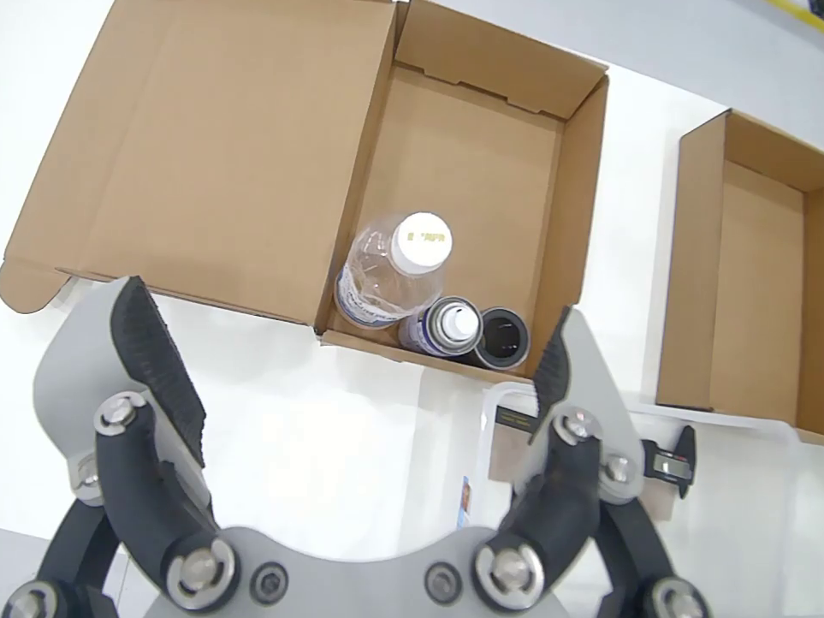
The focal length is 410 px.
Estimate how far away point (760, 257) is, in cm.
46.8
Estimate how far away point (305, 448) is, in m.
0.37
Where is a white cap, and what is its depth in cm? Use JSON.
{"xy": [420, 239], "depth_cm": 21.2}
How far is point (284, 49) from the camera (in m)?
0.36
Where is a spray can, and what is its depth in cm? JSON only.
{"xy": [447, 329], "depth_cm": 29.9}
